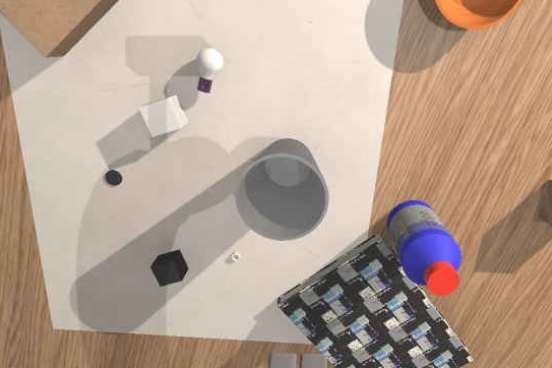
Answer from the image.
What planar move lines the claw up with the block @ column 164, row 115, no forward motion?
Left 5.9 in / up 0.8 in

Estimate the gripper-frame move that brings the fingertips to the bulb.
Left 4.0 in / up 2.6 in / forward 13.0 in

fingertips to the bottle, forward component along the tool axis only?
10.1 in

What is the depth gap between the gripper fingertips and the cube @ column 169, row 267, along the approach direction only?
12.7 in

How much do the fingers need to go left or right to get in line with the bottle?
Right 4.4 in

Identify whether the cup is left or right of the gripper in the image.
Left

